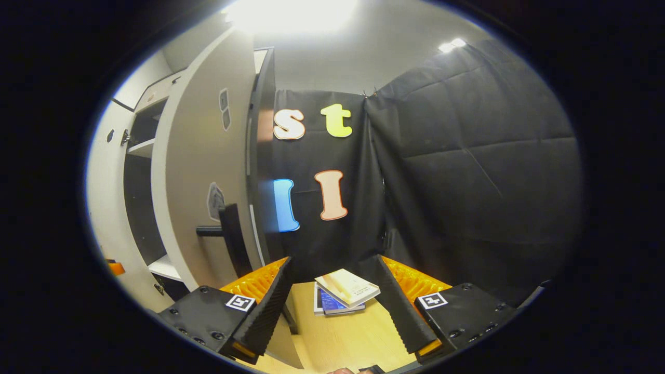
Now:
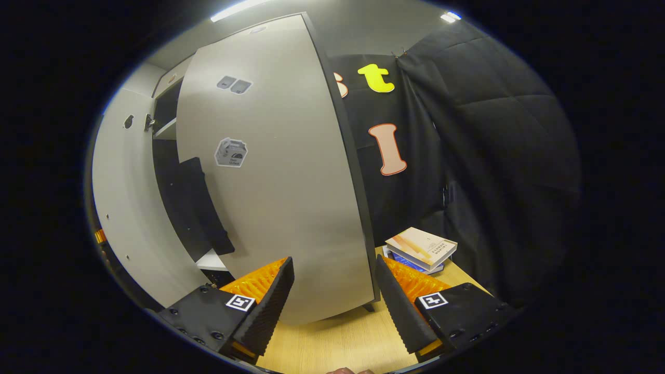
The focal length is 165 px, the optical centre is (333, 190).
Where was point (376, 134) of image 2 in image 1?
[321, 180]
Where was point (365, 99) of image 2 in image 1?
[319, 143]
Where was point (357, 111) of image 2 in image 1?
[308, 154]
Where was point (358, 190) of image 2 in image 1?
[258, 243]
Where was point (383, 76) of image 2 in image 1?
[344, 118]
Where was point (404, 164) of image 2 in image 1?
[345, 211]
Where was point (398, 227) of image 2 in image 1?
[330, 267]
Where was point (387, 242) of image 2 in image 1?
[317, 279]
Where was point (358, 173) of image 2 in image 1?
[259, 230]
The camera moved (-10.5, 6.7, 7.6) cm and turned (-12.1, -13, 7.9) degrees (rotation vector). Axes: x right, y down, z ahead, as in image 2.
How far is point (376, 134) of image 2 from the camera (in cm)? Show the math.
In image 1: (321, 180)
Lens distortion: too large to triangulate
Estimated depth ≈ 78.2 cm
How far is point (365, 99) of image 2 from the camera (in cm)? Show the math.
In image 1: (319, 143)
Lens distortion: too large to triangulate
Estimated depth ≈ 74.0 cm
